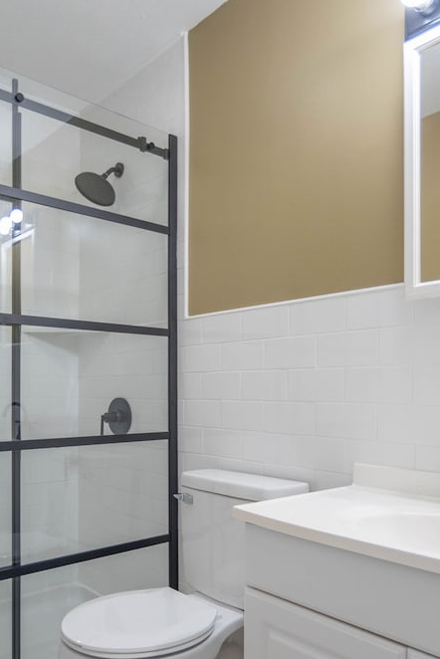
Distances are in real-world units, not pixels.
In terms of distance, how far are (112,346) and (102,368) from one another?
0.09 meters

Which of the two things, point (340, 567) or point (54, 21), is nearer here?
point (340, 567)

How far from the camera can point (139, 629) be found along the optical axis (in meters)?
1.40

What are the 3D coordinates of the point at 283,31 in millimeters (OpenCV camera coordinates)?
(212, -1002, 2018)

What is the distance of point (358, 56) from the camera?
1.77 metres

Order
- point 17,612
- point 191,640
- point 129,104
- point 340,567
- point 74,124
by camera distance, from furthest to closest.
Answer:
point 129,104 > point 74,124 > point 17,612 > point 191,640 > point 340,567

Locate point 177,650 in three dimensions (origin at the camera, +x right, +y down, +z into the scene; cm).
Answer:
(-11, 81, 132)

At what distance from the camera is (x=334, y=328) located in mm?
1740

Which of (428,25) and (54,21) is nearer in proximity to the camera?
(428,25)

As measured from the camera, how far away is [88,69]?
104 inches

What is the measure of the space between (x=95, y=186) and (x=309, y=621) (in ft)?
5.59

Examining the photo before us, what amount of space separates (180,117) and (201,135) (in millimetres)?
182

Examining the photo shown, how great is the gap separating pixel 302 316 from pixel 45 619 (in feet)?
4.53

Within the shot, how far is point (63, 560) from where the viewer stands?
1.90 metres

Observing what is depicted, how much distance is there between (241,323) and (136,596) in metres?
0.99

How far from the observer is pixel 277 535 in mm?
1193

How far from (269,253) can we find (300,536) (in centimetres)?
109

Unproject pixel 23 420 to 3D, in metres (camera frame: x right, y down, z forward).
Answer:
(-0.67, 0.31, 1.84)

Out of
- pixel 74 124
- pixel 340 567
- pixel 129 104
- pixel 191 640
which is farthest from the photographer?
pixel 129 104

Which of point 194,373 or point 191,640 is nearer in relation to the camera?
point 191,640

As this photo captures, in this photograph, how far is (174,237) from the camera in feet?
7.77

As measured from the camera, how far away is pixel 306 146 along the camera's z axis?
1891 millimetres

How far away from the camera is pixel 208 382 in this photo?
2.16m
